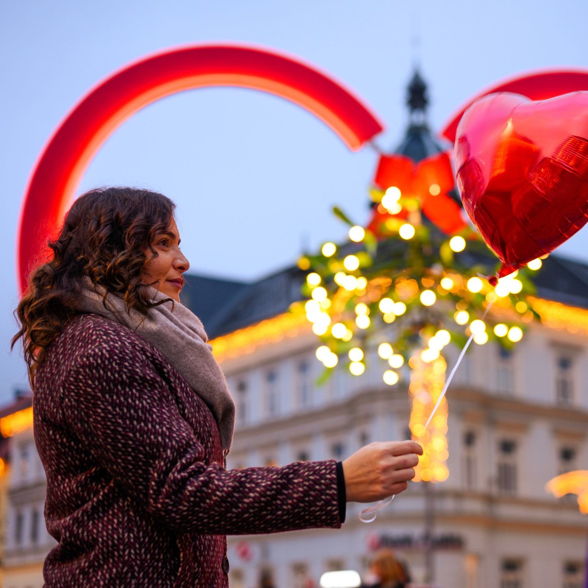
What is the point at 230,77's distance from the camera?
18.1ft

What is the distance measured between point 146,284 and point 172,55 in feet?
11.7

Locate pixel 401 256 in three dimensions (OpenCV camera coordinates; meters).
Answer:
(0.77, -0.27, 7.29)

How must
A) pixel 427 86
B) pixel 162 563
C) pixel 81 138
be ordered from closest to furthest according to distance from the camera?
pixel 162 563, pixel 81 138, pixel 427 86

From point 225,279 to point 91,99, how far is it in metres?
36.0

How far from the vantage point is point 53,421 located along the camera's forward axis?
1955 millimetres

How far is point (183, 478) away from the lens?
183 cm

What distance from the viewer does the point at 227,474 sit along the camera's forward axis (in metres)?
1.86

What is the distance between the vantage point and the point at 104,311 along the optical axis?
2.00 metres

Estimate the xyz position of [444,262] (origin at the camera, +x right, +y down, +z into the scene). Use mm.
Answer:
(1001, -210, 6746)

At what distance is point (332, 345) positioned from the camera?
721 cm

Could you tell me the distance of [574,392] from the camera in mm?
31938

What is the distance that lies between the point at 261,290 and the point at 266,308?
2231 millimetres

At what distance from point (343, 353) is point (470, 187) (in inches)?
167

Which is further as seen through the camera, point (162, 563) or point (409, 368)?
point (409, 368)

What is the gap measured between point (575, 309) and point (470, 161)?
99.5ft

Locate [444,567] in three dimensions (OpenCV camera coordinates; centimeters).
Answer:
(406, 738, 2739)

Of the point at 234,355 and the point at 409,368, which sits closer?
the point at 409,368

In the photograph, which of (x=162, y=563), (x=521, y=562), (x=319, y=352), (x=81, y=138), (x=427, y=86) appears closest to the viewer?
(x=162, y=563)

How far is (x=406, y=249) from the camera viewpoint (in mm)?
7207

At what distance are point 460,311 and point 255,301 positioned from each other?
97.9 feet

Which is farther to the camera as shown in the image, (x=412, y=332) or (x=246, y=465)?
(x=246, y=465)

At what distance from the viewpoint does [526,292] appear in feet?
20.9
